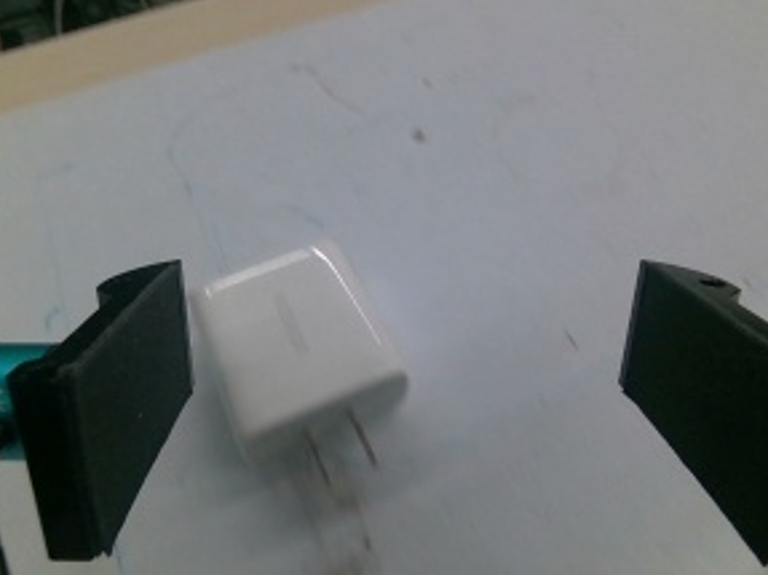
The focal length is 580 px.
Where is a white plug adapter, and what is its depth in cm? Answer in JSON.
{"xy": [311, 367], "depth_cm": 14.9}
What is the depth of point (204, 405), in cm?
17.4
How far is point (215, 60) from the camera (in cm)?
26.5
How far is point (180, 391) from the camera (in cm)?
10.4
